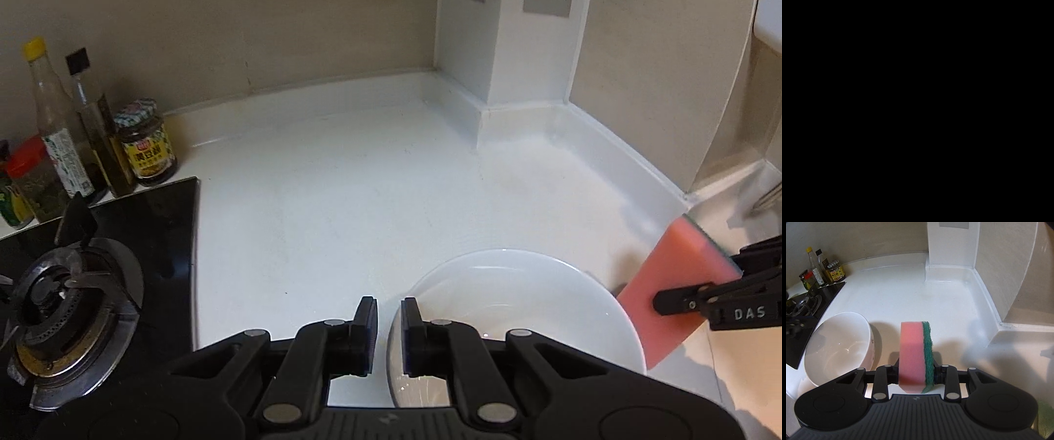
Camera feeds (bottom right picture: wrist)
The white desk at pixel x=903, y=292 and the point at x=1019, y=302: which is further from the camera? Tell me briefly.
The white desk at pixel x=903, y=292 is further.

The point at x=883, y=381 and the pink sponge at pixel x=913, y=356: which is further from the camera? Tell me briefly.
The pink sponge at pixel x=913, y=356 is further.

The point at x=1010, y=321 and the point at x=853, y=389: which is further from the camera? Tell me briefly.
The point at x=1010, y=321 is further.

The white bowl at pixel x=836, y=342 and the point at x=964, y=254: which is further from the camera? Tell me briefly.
The point at x=964, y=254 is further.

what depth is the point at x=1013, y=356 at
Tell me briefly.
It's 208mm away.

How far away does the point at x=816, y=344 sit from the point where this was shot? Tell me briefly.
Depth: 194mm.

